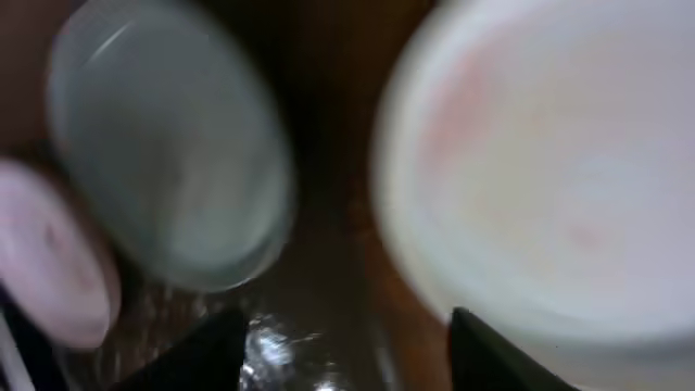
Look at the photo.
How far away from the viewer does the greenish plate near (x=164, y=153) sit?
a) 12.2 cm
b) 26.6 cm
c) 5.6 cm
Answer: b)
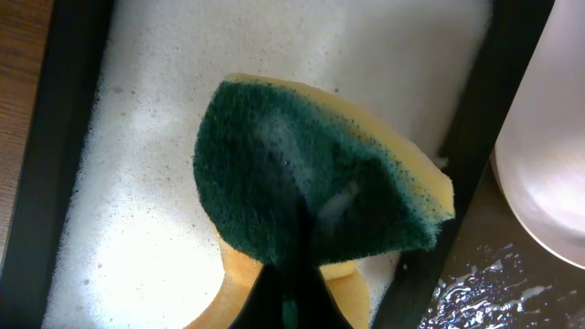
How far away from the viewer does the foamy small tray near (x=56, y=128) sit?
a) 30.1 cm
b) 6.6 cm
c) 14.1 cm
d) 3.1 cm
Answer: c)
